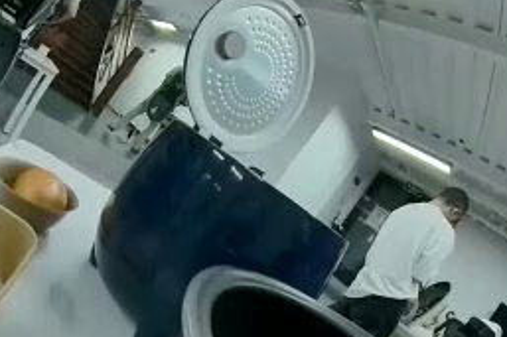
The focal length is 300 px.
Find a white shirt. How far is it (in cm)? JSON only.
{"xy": [413, 261], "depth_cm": 133.9}
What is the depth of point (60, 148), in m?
2.58
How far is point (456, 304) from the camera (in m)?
4.29
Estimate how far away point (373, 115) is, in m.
4.17
